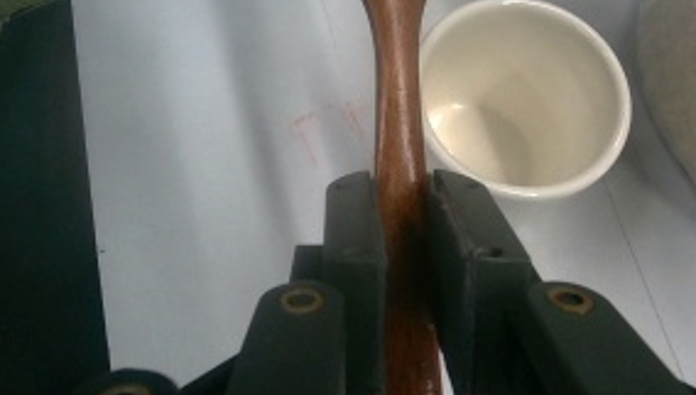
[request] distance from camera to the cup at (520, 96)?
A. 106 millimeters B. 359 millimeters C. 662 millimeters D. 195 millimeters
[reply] D
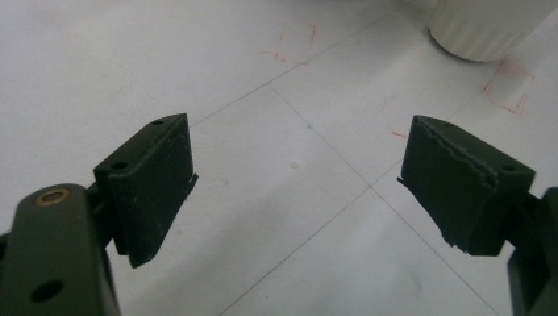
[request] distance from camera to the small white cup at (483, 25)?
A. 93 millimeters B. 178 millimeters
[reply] B
